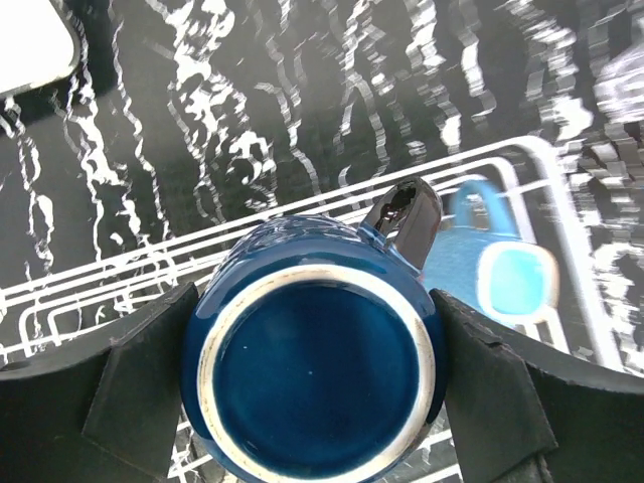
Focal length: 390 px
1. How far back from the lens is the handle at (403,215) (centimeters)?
Close to 14.4 cm.
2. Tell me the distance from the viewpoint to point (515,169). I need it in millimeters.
374 mm or so.
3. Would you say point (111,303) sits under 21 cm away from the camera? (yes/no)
No
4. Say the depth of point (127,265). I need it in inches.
Looks like 13.4 in.
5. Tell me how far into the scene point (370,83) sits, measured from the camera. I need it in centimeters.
Maybe 36.4 cm.
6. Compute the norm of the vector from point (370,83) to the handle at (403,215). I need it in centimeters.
That's roughly 26.2 cm.
